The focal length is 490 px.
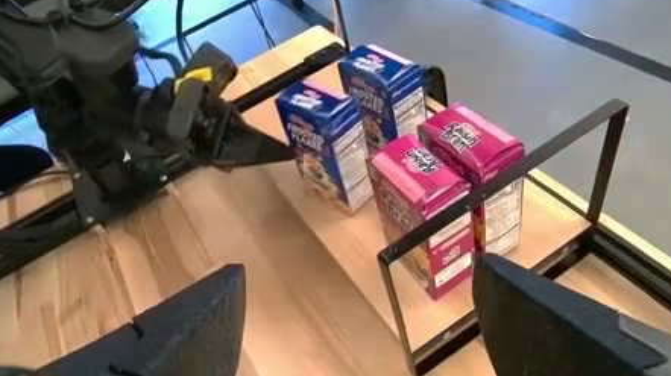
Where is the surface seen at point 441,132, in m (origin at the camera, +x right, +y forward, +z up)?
(0.078, 0.373, 0.041)

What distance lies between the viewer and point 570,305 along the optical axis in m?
0.079

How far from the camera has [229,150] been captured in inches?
18.44

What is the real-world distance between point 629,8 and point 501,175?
7.437ft

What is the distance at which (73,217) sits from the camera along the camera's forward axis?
63.2cm

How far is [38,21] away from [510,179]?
455 millimetres

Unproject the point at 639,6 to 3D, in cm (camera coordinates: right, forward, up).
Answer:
(127.8, 212.2, 76.4)

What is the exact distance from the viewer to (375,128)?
0.490m

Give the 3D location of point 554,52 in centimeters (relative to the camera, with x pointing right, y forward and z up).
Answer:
(89.2, 205.0, 55.5)

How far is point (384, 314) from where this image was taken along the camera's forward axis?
1.380 feet

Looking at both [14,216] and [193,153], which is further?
[14,216]

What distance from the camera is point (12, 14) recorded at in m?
0.467

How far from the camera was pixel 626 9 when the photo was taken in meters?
2.127

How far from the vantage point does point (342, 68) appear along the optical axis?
479 millimetres

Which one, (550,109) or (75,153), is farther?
(550,109)

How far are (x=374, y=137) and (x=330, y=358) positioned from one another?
0.718 feet

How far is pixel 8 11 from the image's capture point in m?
0.469

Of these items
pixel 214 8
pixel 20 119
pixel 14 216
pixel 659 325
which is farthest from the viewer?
pixel 214 8

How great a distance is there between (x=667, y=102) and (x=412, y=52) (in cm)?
101.6

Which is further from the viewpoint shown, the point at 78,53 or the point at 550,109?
the point at 550,109

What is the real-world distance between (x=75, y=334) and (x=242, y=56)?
220.4cm

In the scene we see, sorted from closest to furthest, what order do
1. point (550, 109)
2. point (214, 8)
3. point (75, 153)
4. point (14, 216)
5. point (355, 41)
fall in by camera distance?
1. point (75, 153)
2. point (14, 216)
3. point (550, 109)
4. point (355, 41)
5. point (214, 8)

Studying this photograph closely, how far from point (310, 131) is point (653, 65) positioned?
190.0cm
